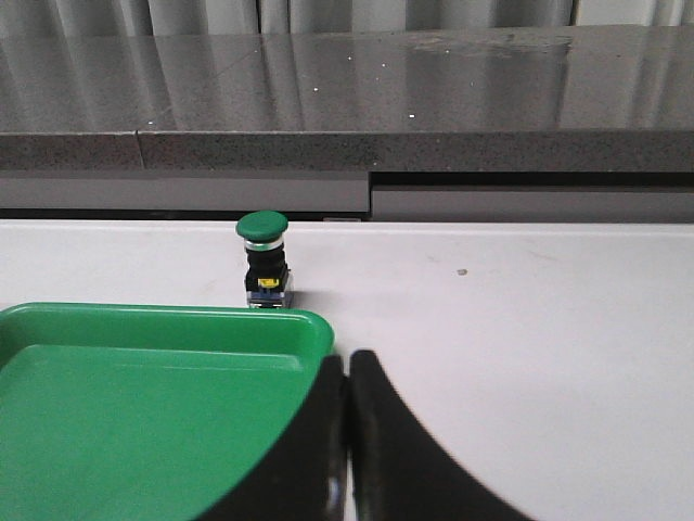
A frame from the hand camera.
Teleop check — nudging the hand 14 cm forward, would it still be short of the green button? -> Yes
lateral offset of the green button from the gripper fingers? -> 6.7 cm left
